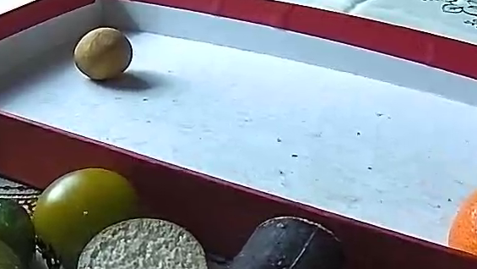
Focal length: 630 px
is a 7 cm opening between the fingers too small for the small brown fruit at pixel (x=101, y=53)? Return a boolean.
False

In this wrist photo, which way must the small brown fruit at pixel (x=101, y=53) be shifted sideways to sit at the horizontal centre?
right

